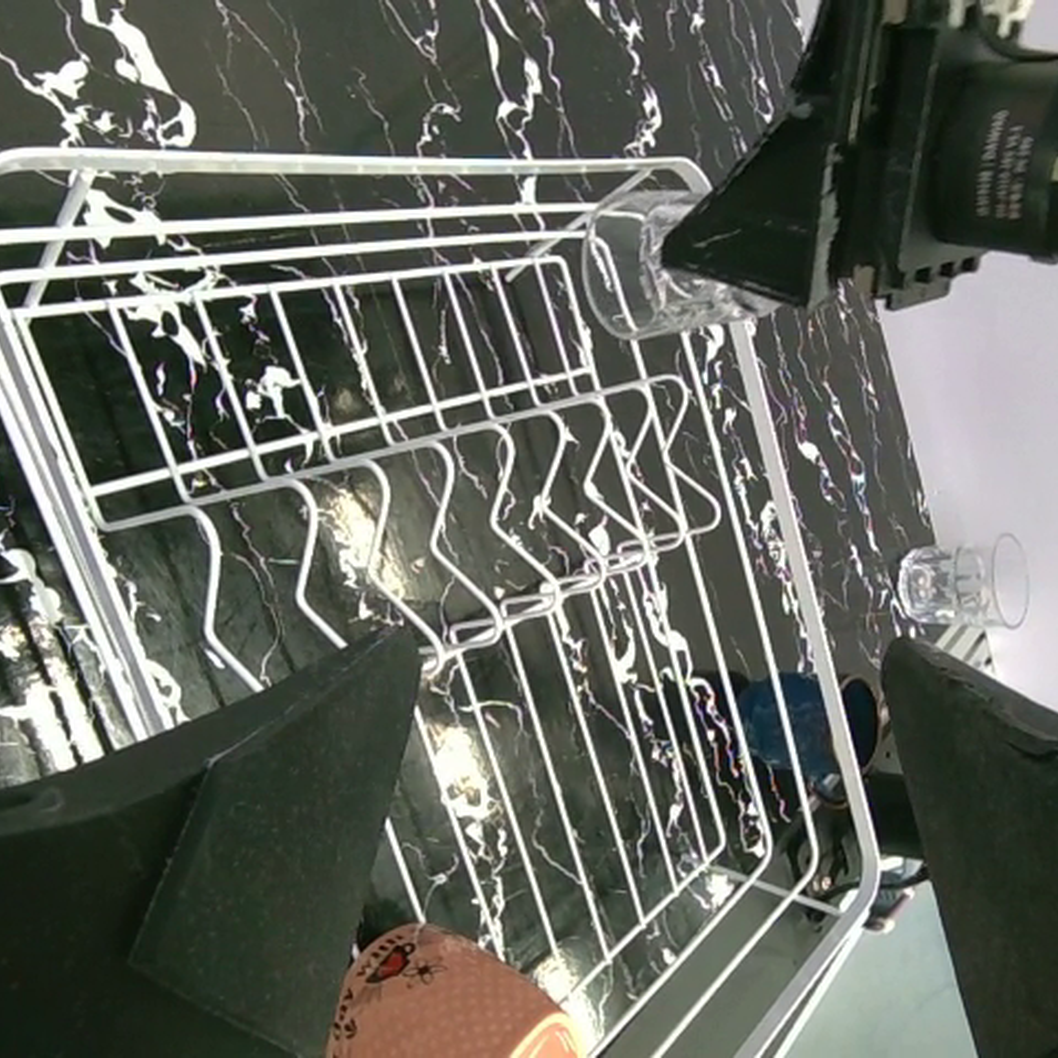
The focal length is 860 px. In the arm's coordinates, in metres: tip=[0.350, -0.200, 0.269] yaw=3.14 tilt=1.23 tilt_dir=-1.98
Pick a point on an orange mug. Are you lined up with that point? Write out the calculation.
Orange mug: at (448, 1006)
Spot straight below the gripper: (143, 665)
Error right in the image ≈ 0.088 m
Error up in the image ≈ -0.121 m
Image right, in the arm's axes = (cos(yaw), sin(yaw)) = (cos(3.14), sin(3.14)) = (-1.000, 0.002)
Image up, in the arm's axes = (-sin(yaw), cos(yaw)) = (-0.002, -1.000)
Move = error right · image right + error up · image up = 0.088 · (-1.000, 0.002) + (-0.121) · (-0.002, -1.000) = (-0.088, 0.121) m
Target = tip + move = (0.350, -0.200) + (-0.088, 0.121) = (0.262, -0.079) m
Length of the move = √((-0.088)² + 0.121²) = 0.150 m
Lined up (within 0.02 m)? 0.150 ≥ 0.02, so no
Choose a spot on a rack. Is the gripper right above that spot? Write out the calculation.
Rack: at (327, 168)
Spot straight below the gripper: (143, 665)
Error right in the image ≈ 0.033 m
Error up in the image ≈ 0.202 m
Image right, in the arm's axes = (cos(yaw), sin(yaw)) = (cos(3.14), sin(3.14)) = (-1.000, 0.002)
Image up, in the arm's axes = (-sin(yaw), cos(yaw)) = (-0.002, -1.000)
Move = error right · image right + error up · image up = 0.033 · (-1.000, 0.002) + 0.202 · (-0.002, -1.000) = (-0.033, -0.202) m
Target = tip + move = (0.350, -0.200) + (-0.033, -0.202) = (0.317, -0.402) m
Length of the move = √((-0.033)² + (-0.202)²) = 0.205 m
Lined up (within 0.02 m)? 0.205 ≥ 0.02, so no
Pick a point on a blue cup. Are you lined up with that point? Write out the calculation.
Blue cup: at (779, 717)
Spot straight below the gripper: (143, 665)
Error right in the image ≈ 0.372 m
Error up in the image ≈ -0.022 m
Image right, in the arm's axes = (cos(yaw), sin(yaw)) = (cos(3.14), sin(3.14)) = (-1.000, 0.002)
Image up, in the arm's axes = (-sin(yaw), cos(yaw)) = (-0.002, -1.000)
Move = error right · image right + error up · image up = 0.372 · (-1.000, 0.002) + (-0.022) · (-0.002, -1.000) = (-0.372, 0.023) m
Target = tip + move = (0.350, -0.200) + (-0.372, 0.023) = (-0.022, -0.177) m
Length of the move = √((-0.372)² + 0.023²) = 0.373 m
Lined up (within 0.02 m)? 0.373 ≥ 0.02, so no
